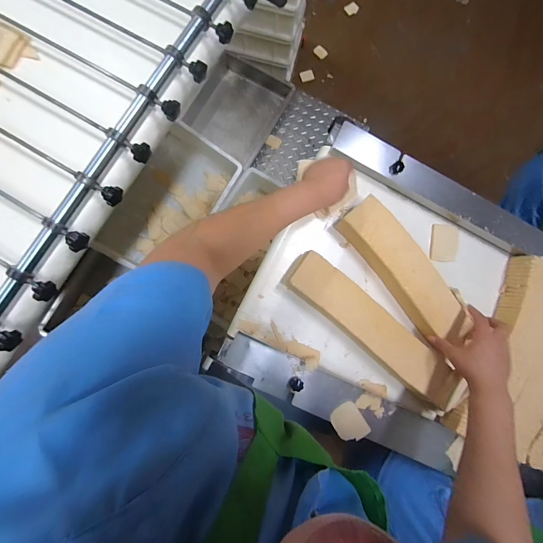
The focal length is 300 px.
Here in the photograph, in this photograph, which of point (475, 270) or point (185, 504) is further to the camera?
point (475, 270)

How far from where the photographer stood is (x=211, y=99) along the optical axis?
5.076ft

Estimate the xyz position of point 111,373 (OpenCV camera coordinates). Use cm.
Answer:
(-8.6, 5.5, 16.1)

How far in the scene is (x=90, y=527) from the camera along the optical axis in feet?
0.338

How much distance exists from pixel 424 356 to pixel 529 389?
0.741 feet

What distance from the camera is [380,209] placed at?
565mm

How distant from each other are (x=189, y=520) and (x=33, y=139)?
758mm

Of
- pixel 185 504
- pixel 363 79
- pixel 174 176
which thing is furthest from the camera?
pixel 363 79

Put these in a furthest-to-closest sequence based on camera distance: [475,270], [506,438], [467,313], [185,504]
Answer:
[475,270] → [467,313] → [506,438] → [185,504]

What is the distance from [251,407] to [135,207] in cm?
129.7

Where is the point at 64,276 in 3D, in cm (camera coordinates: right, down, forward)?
(-39.1, 0.9, 56.9)

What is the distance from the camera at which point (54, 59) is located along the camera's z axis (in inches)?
24.08

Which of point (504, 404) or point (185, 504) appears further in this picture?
point (504, 404)

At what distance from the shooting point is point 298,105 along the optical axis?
1.544 meters

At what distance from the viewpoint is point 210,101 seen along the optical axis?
155.0 centimetres

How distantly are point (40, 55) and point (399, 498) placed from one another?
1138mm

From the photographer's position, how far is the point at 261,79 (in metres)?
1.570

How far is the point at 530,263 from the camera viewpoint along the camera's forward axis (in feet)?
1.955

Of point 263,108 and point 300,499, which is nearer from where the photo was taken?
point 300,499

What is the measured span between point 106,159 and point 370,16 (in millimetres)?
1966

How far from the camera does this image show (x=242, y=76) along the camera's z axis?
156.1cm

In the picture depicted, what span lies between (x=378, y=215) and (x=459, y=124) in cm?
168.3

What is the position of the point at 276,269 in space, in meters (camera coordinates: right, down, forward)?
(0.009, -0.004, 0.593)
